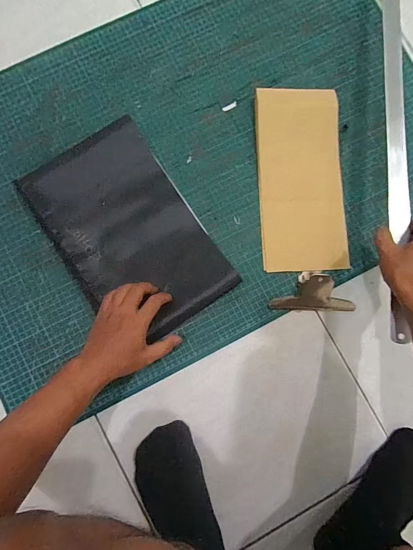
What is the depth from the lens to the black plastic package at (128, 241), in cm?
50.9
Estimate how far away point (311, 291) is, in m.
0.488
